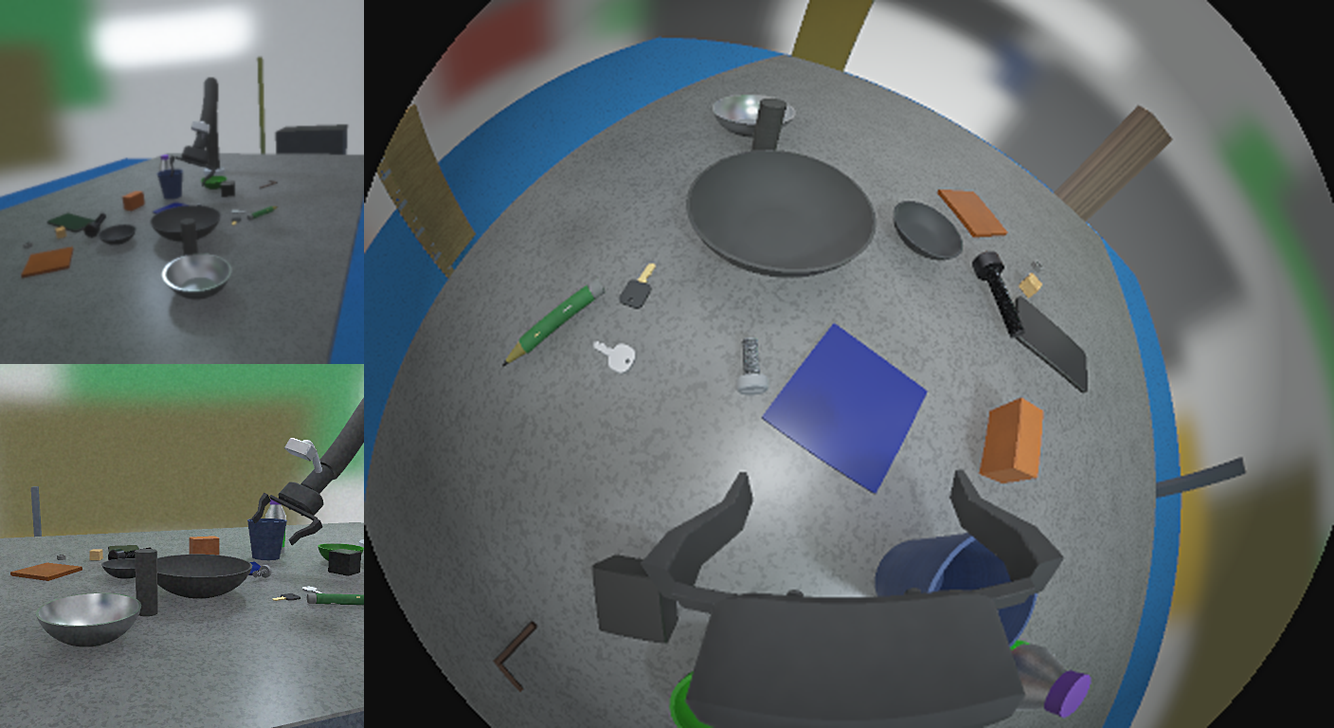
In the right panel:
Relative to the camera, the bowl at (779, 213) sits at a depth of 29.7 centimeters.
Between the bolt at (751, 380) and the cube at (632, 602), the one lying at greater depth is the bolt.
Comparing point (802, 77) with the block at (1012, 441), the nearer to the camera is the block at (1012, 441).
The depth of the tile at (848, 408) exceeds that of point (652, 516) by 7.3 centimeters.
